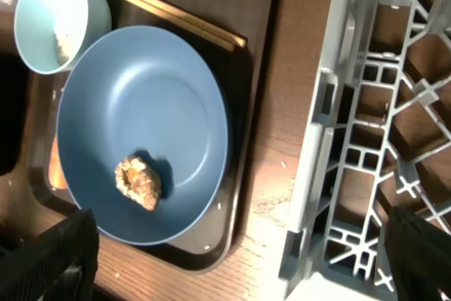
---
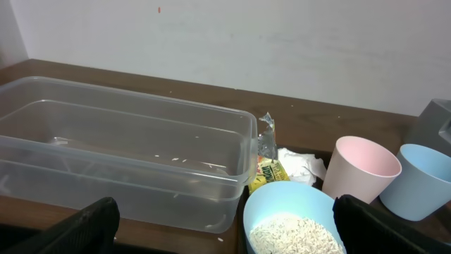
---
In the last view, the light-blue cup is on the right.
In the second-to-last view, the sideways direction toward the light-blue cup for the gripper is left.
